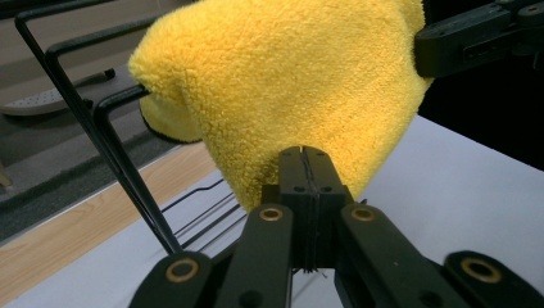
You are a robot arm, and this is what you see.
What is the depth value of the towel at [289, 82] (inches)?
4.2 inches
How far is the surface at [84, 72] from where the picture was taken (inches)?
46.3 inches
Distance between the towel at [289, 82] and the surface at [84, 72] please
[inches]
54.3 inches
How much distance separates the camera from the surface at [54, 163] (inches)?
50.5 inches
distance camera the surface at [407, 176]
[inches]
16.0 inches
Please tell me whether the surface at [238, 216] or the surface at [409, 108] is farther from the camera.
the surface at [238, 216]
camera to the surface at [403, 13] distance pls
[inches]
5.7 inches
